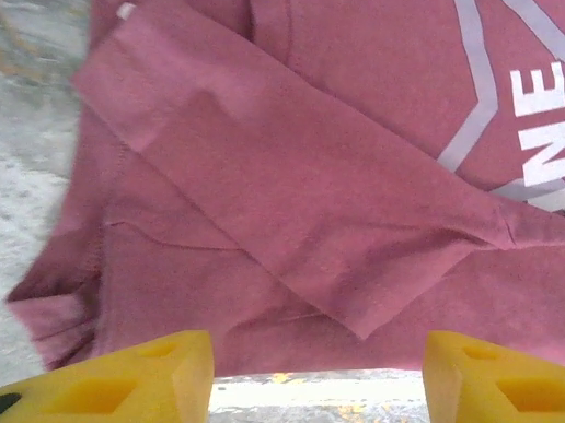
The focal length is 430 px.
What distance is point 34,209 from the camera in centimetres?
17.0

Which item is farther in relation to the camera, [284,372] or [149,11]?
[284,372]

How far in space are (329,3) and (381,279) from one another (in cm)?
12.6

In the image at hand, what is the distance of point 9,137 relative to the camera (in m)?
0.166

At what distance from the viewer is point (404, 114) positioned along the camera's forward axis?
0.637 feet

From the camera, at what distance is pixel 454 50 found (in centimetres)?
19.5

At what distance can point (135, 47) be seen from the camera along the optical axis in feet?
0.558

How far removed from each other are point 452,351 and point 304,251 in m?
0.117

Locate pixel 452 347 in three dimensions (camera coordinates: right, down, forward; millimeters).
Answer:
(32, 26, 79)

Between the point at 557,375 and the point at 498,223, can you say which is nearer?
the point at 557,375

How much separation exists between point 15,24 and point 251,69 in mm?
88

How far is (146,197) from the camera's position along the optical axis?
17.7cm

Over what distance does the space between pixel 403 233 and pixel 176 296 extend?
10.5 cm

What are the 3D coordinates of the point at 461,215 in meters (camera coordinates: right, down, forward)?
(0.087, 0.002, 0.204)

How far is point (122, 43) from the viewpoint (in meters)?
0.169

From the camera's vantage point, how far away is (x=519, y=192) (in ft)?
0.684

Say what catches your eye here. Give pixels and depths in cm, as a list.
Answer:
- sleeve (286,206): 18.9 cm
